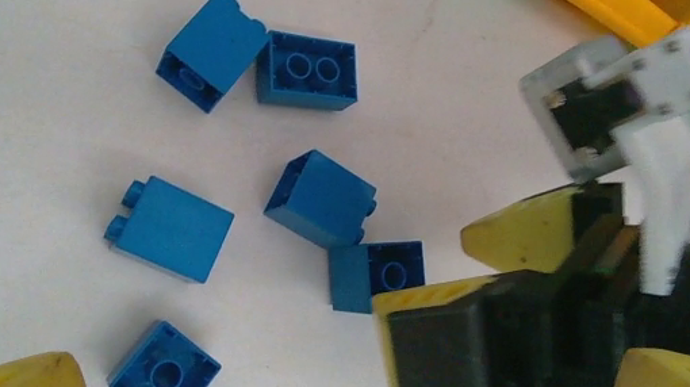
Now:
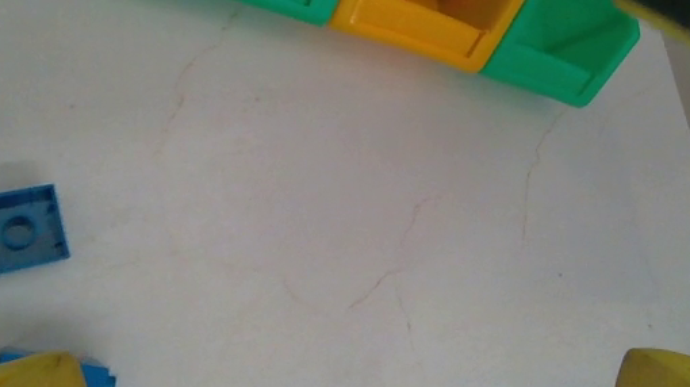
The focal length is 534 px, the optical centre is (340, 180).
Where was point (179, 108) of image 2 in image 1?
[428, 27]
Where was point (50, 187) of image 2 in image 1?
[352, 46]
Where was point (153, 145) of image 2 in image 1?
[407, 48]
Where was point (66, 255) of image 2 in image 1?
[355, 98]
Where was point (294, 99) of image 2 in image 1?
[510, 46]
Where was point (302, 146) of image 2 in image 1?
[511, 85]
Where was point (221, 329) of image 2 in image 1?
[434, 208]
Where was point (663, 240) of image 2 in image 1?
out of view
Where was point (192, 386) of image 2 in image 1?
hidden
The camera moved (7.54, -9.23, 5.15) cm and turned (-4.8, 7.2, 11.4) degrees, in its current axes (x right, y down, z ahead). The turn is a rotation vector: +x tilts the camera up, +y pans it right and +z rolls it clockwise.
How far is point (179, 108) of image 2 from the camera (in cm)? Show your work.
In image 1: (428, 27)
Lens distortion: small
Corrected for the turn = (428, 27) rotated by (4.8, -7.2, -11.4) degrees = (325, -29)
Disparity in x = 325 − 179 = 146 px
Pixels from centre = 325 − 340 = -15 px
Depth = (focal length × move right − pixels from centre × move ahead) ÷ disparity = (534 × 7.54 − (-15) × 5.15) ÷ 146 = (4026.36 − (-77.25)) ÷ 146 = 4103.61 ÷ 146 = 28.1 cm
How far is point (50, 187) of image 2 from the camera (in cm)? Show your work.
In image 1: (352, 46)
Lens distortion: small
Corrected for the turn = (352, 46) rotated by (4.8, -7.2, -11.4) degrees = (252, 3)
Disparity in x = 252 − 50 = 202 px
Pixels from centre = 252 − 340 = -88 px
Depth = (focal length × move right − pixels from centre × move ahead) ÷ disparity = (534 × 7.54 − (-88) × 5.15) ÷ 202 = (4026.36 − (-453.2)) ÷ 202 = 4479.56 ÷ 202 = 22.2 cm
